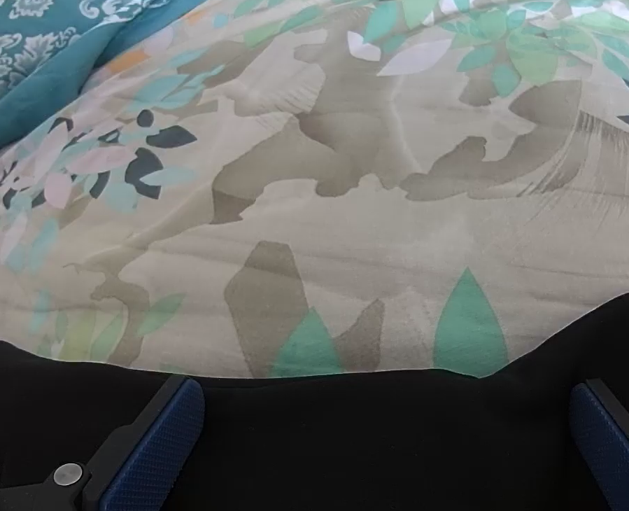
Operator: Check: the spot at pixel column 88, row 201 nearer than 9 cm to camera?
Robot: No.
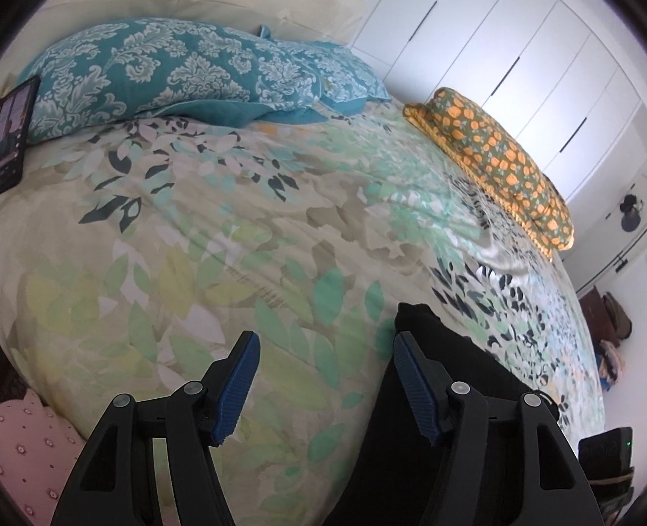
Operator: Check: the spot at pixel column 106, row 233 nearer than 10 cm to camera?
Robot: No.
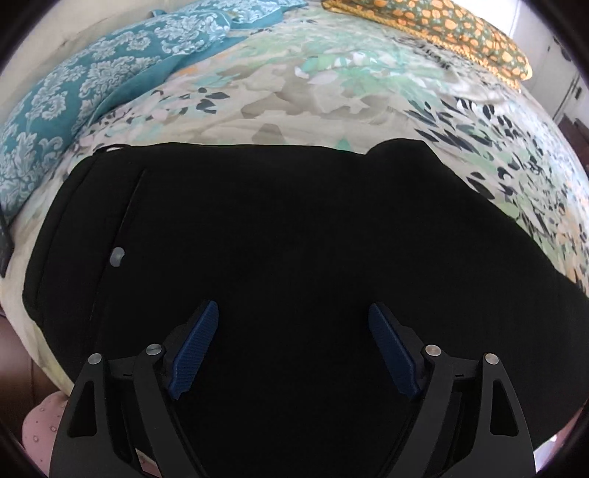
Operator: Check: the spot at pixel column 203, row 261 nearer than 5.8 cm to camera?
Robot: No.
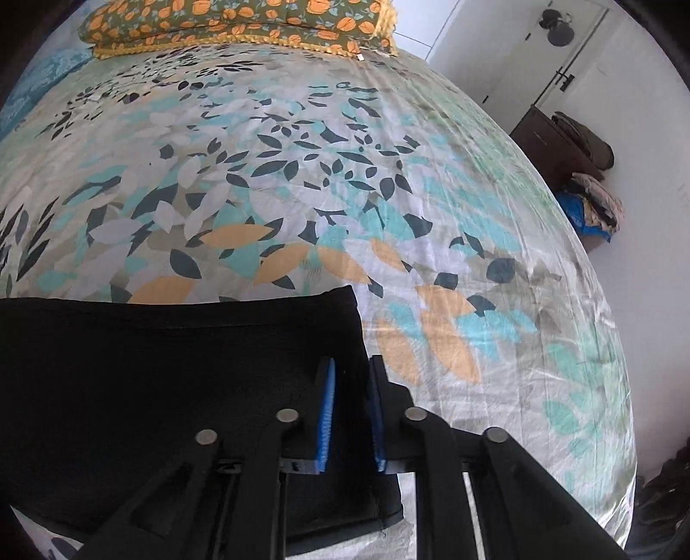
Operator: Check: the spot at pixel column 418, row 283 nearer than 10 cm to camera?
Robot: No.
